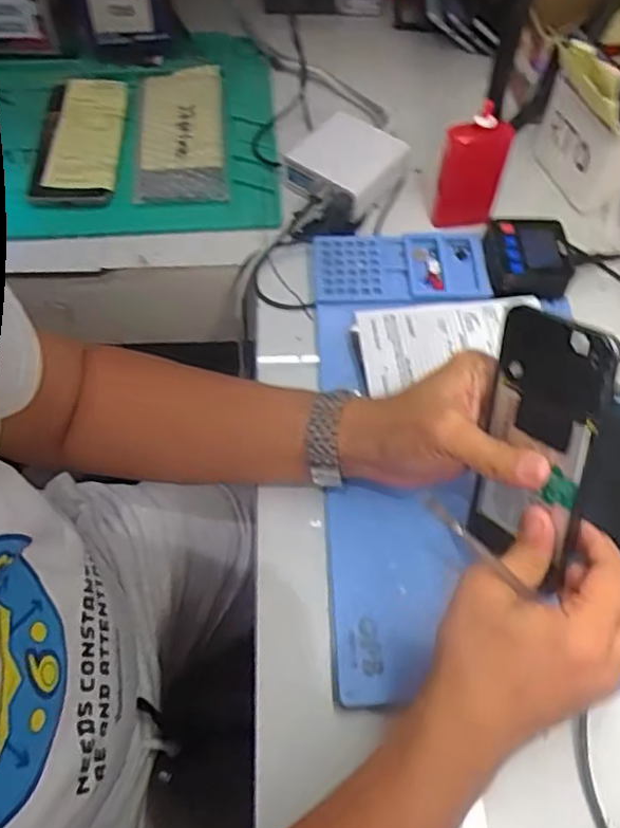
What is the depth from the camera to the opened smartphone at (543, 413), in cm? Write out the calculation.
Opposite edges: (602, 331), (541, 588)
Real size across the line of sight ≈ 15.3 cm
Size in the image = √((602 - 541)² + (588 - 331)²) = 264 px
Focal length ≈ 670 px
Distance = focal length × real size / size in the image = 670 × 15.3 / 264 = 38.8 cm
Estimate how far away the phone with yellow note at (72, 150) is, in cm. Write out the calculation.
Opposite edges: (88, 79), (68, 204)
Real size across the line of sight ≈ 12.5 cm
Size in the image = √((88 - 68)² + (204 - 79)²) = 127 px
Distance = focal length × real size / size in the image = 670 × 12.5 / 127 = 65.9 cm
